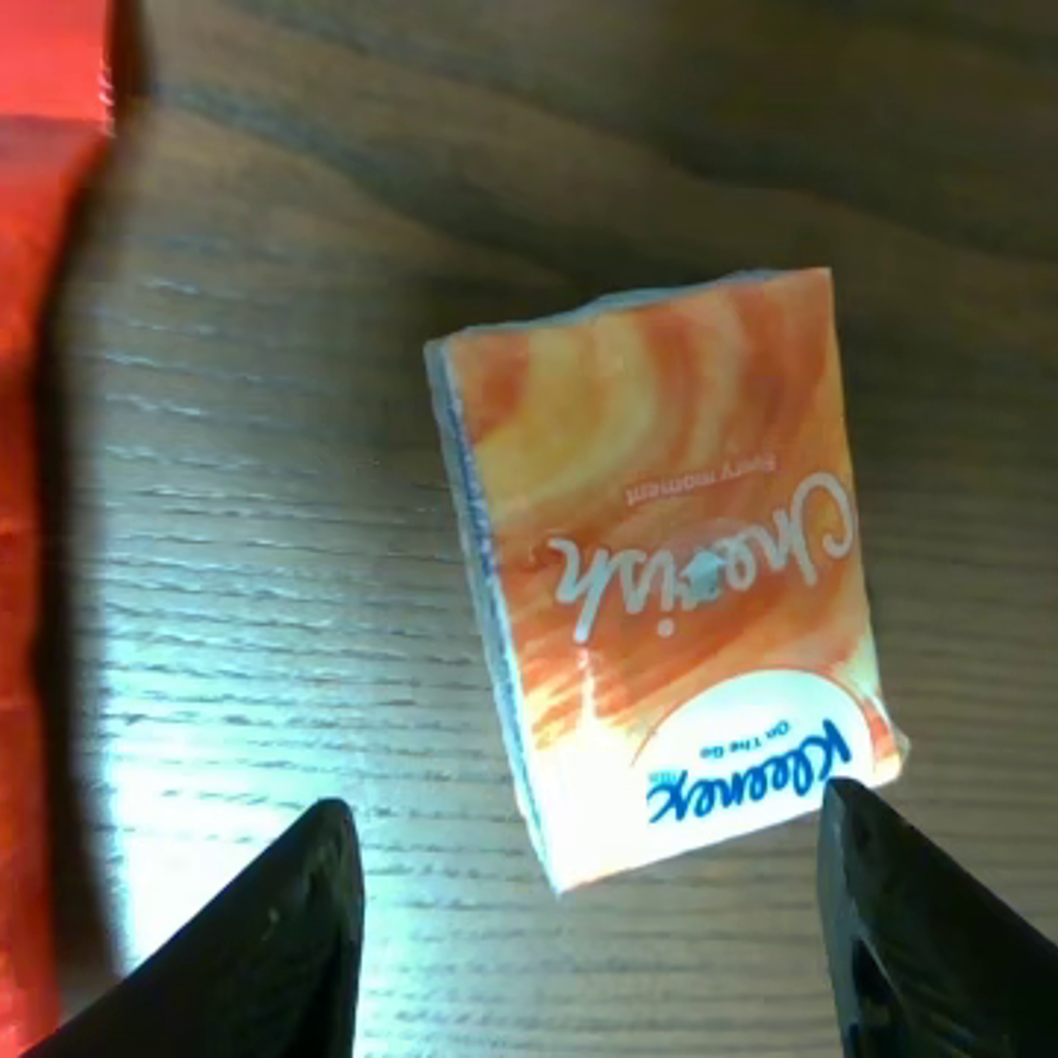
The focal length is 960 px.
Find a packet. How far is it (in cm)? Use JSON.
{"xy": [645, 409], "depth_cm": 11.7}
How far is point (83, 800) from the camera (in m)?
0.139
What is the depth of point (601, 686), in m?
0.123
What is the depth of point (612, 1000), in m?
0.162
